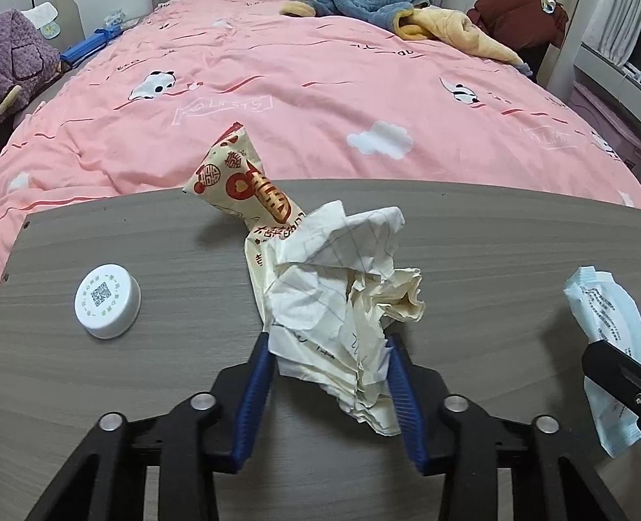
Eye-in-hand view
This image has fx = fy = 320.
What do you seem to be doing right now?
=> I seem to be picking up crumpled paper from the table, perhaps to tidy up.
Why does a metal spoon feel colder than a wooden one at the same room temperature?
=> Metal conducts heat away from your hand faster than wood does.
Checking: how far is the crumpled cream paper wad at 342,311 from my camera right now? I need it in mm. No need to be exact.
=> 107
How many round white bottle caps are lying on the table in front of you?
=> One
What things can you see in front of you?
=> Crumpled paper, a snack wrapper, a white cap, a pale blue packet, a grey table, a pink bedspread and gripper jaws
